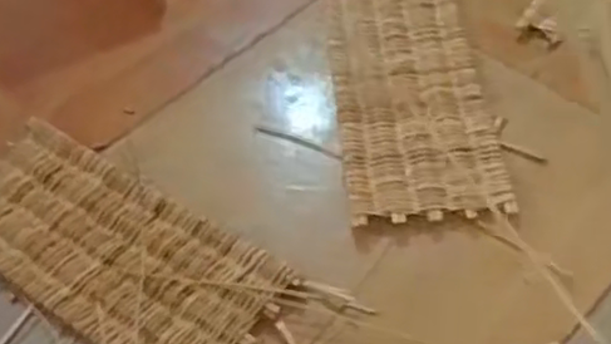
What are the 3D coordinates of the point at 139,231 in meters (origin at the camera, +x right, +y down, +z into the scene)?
(-0.204, 0.073, 1.038)

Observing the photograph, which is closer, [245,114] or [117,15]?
[245,114]

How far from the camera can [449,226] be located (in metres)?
1.00

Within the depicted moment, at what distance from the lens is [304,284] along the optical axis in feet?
3.19

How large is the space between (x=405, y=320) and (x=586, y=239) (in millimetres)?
272

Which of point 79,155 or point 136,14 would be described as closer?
point 79,155

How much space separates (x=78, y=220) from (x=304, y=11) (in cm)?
50.1

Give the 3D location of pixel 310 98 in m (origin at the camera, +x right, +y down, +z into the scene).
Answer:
(0.007, -0.105, 1.202)

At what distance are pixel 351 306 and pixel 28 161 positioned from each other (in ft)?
1.61

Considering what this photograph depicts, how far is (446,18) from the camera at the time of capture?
1272 millimetres

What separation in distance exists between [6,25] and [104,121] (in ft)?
1.07

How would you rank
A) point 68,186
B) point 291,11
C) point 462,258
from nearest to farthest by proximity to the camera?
point 462,258, point 68,186, point 291,11

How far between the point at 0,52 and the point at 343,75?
552mm

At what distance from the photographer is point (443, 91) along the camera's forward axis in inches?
46.40

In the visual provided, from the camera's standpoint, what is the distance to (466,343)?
3.004 feet

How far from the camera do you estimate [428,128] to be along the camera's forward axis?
1120 millimetres

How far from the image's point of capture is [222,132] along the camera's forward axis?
1.19 metres

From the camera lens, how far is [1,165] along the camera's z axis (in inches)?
44.56

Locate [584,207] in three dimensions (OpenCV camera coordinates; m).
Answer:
(0.349, 0.045, 1.052)

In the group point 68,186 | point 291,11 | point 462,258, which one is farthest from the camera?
point 291,11

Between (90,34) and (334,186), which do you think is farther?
(90,34)

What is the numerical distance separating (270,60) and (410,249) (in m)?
0.42

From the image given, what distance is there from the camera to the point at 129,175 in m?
1.12
